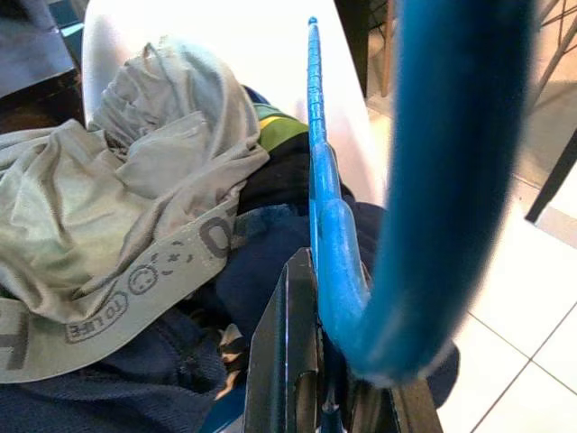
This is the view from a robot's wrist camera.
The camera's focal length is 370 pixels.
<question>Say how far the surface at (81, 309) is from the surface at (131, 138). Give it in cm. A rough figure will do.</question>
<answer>Roughly 16 centimeters</answer>
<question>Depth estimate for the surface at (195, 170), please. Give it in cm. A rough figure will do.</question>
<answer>Roughly 21 centimeters</answer>
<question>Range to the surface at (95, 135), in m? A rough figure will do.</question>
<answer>Roughly 0.26 meters</answer>
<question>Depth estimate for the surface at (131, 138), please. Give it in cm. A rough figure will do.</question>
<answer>Roughly 28 centimeters</answer>
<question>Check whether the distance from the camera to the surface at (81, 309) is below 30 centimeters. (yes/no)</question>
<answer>Yes</answer>
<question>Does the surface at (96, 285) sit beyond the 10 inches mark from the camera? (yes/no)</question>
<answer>No</answer>
